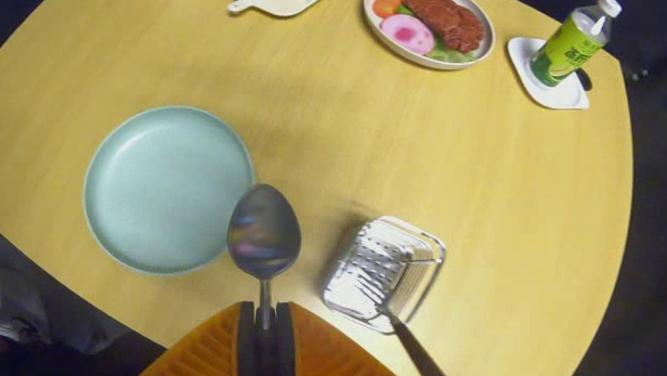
Am I right that the bench near (326,122) is closer to the camera than the spoon near (263,233), or not?
Answer: no
Tell me the distance from the camera to the point at (279,126). (in millimetres) Reply in plain English.
Answer: In camera coordinates, the point at (279,126) has a depth of 409 mm.
Tell me the distance from the viewpoint to the point at (435,18). (in millimetres) Reply in plain English.
Answer: In camera coordinates, the point at (435,18) has a depth of 442 mm.
Is the point at (18,9) farther from the camera than the point at (172,222), or is it the other way around? Reply in plain English.
Answer: Seen from the camera, of the point at (18,9) and the point at (172,222) the further one is the point at (18,9).
what is distance of the point at (112,35) to the camera
(in millimetres) Reply in plain English.
Answer: From where the picture was taken, the point at (112,35) is about 425 mm away.
The point at (419,70): more than 800 mm from the lens or not?
Answer: no
